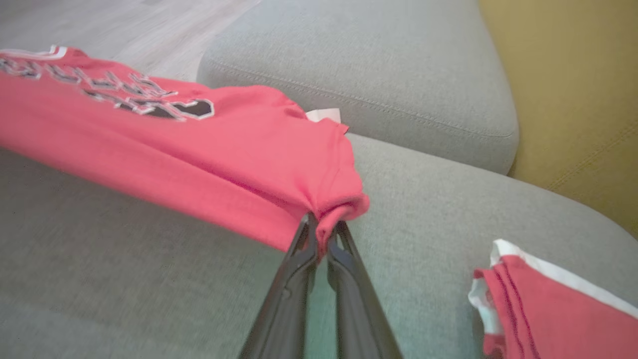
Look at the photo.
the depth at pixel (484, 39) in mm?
508 millimetres.

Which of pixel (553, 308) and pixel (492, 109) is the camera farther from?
Pixel (492, 109).

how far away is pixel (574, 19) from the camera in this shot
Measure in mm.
352 millimetres.

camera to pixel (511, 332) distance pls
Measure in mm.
114 millimetres.

